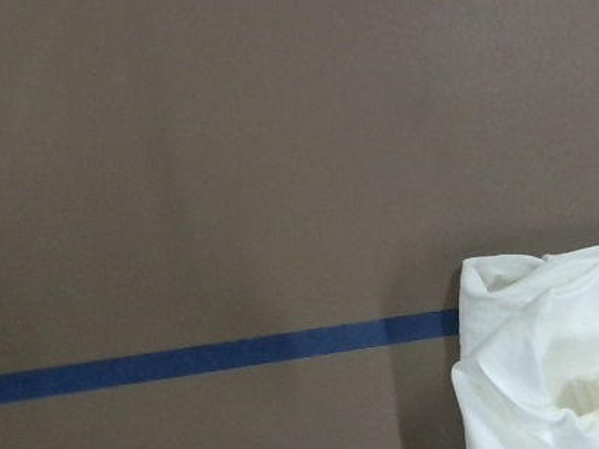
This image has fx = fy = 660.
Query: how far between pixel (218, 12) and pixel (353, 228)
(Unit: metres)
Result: 0.101m.
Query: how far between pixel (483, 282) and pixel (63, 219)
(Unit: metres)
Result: 0.156m.
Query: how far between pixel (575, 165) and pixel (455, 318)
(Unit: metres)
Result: 0.081m.
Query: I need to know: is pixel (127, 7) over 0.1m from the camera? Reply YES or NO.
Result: YES.
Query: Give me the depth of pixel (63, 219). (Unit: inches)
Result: 9.9in.
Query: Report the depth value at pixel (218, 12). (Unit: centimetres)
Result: 26.7cm.
